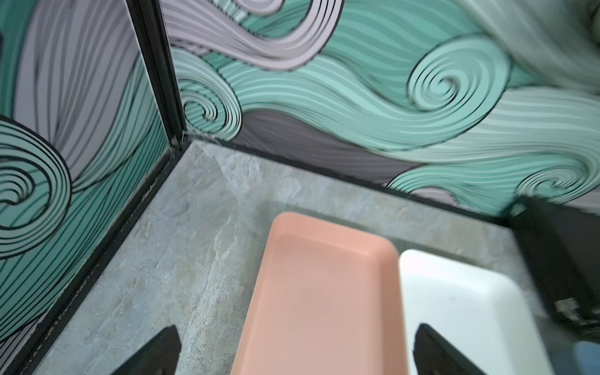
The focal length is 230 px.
which one closer to camera, pixel (203, 314) or pixel (350, 201)?
Answer:
pixel (203, 314)
Estimate depth: pixel (413, 110). Answer in centimeters. No need to be exact. Just the number.
Answer:
40
Tell me the distance from the viewpoint to pixel (233, 317). Answer in centimeters. No need to be exact. Just the number.
Answer:
28
From the viewpoint of this shot, is pixel (447, 104) under 79 centimeters away? Answer yes or no.
Answer:
Yes.
Tell me how far into the scene pixel (57, 341) sits, measured from the camera. Answer in centimeters. No need to be exact. Just the number.
Answer:
24
Taking 60 centimeters as the threshold, is pixel (372, 22) beyond it from the camera? Answer yes or no.
Answer:
No.
How far is pixel (413, 110) from pixel (203, 314)? Answer in centimeters. No need to be exact. Just the number.
Answer:
42
